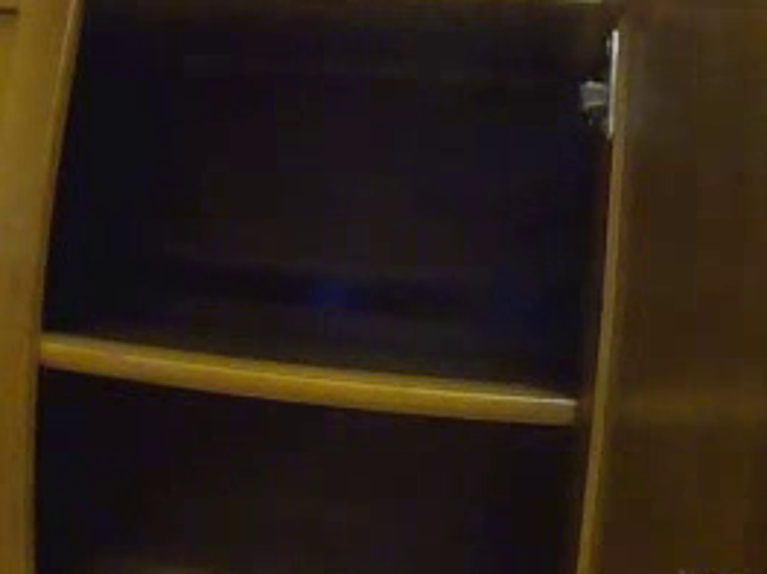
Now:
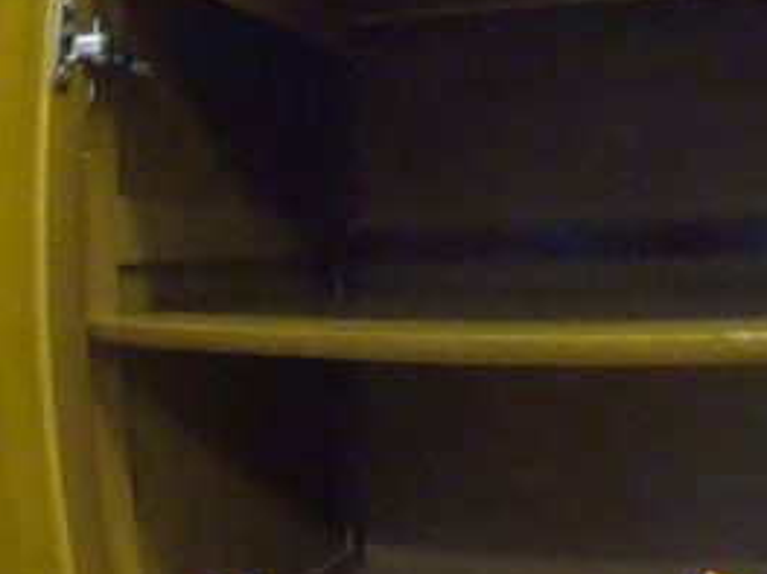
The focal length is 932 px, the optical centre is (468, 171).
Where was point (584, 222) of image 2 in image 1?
[146, 254]
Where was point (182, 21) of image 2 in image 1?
out of view
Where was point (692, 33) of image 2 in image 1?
[265, 99]
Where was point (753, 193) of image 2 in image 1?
[291, 246]
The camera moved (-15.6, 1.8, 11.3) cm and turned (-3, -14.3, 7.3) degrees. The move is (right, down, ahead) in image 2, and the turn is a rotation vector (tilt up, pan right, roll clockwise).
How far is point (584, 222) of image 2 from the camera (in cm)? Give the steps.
Same point in image 1: (146, 254)
Lens distortion: too large to triangulate
Depth by eye ≈ 69.7 cm
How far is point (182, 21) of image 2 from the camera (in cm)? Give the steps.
Same point in image 1: out of view, so can't triangulate
Depth by eye ≈ 53.4 cm
